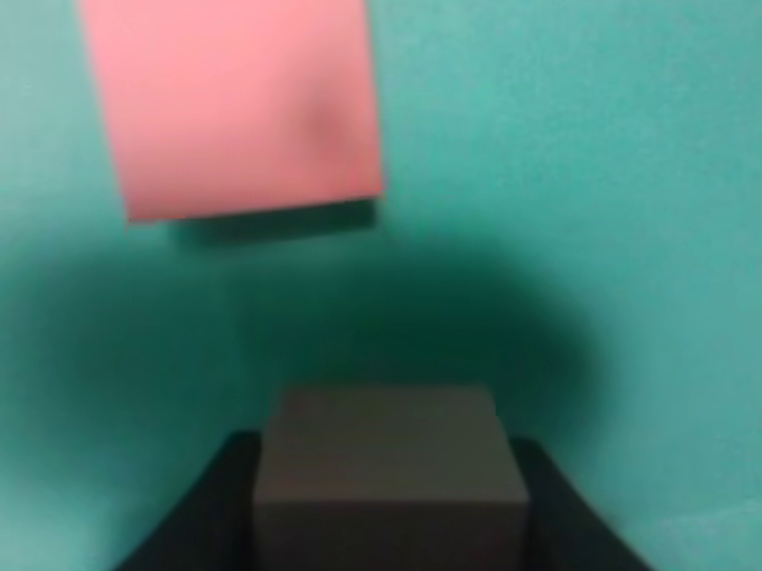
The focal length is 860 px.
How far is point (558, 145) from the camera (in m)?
0.138
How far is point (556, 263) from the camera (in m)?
0.144
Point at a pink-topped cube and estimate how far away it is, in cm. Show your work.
Pixel: (228, 67)
Edges: (100, 100), (374, 74)
Apparent size = √((374 − 100)² + (100 − 74)²) = 275 px
Actual size ≈ 3.2 cm
Depth = focal length × actual size ÷ apparent size = 860 × 3.2 ÷ 275 = 10.0 cm
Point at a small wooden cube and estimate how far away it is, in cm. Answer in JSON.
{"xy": [392, 460], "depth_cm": 10.5}
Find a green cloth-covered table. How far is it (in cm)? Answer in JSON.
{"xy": [699, 203], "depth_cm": 14.2}
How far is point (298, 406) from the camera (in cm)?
11.9
